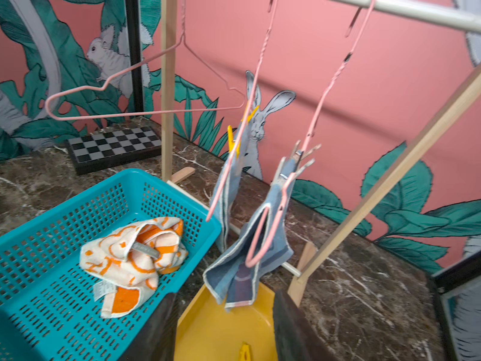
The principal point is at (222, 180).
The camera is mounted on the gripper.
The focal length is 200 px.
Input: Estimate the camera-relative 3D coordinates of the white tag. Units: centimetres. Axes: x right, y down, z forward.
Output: (-21.5, 17.2, 36.5)
